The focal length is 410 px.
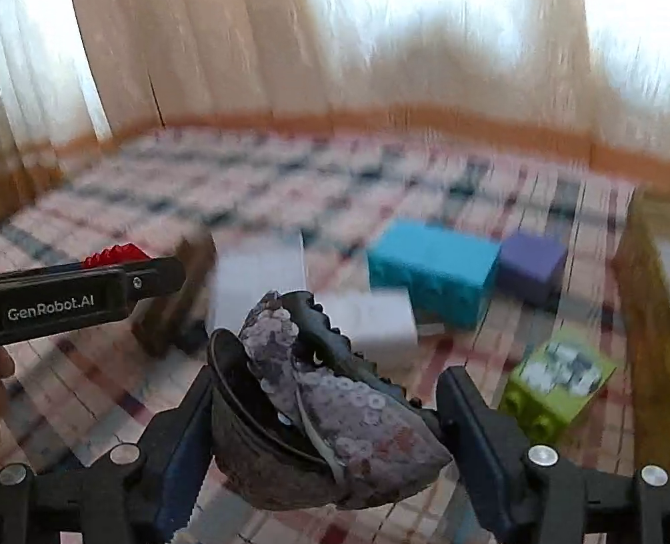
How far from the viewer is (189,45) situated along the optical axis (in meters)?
0.456

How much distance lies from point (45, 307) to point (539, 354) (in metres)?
0.182

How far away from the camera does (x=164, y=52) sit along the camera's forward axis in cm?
47.9

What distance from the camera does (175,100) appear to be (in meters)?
0.534

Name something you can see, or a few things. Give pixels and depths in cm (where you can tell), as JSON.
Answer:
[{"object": "lime-green printed brick", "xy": [560, 388], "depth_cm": 13.0}, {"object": "white rectangular block", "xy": [373, 321], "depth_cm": 18.5}, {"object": "small purple block", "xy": [533, 268], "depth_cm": 20.3}, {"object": "gold-rimmed rectangular tray", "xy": [653, 335], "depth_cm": 13.9}, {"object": "translucent white plastic box", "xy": [260, 285]}, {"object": "teal plastic building brick", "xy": [433, 278], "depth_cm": 19.5}]

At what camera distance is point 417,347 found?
180mm

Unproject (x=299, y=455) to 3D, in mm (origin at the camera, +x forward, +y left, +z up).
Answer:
(87, 8, -42)

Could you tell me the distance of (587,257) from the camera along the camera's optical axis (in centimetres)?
23.4

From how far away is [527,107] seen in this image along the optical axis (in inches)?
12.71

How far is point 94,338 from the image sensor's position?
22.6 centimetres

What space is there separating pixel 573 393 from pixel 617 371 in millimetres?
63

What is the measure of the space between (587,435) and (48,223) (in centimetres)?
51.8

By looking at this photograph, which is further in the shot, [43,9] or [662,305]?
[43,9]

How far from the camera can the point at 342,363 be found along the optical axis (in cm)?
10.2

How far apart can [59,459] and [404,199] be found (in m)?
0.292

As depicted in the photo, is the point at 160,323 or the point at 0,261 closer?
the point at 160,323

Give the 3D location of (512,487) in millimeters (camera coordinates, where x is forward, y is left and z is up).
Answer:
(66, -34, -42)

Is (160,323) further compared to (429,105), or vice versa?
(429,105)
